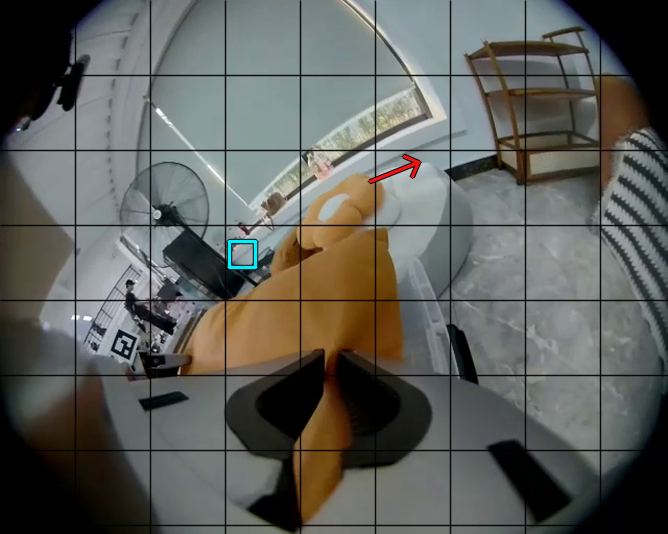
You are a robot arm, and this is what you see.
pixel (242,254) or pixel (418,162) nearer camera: pixel (418,162)
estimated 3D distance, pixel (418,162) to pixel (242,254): 218.8 cm
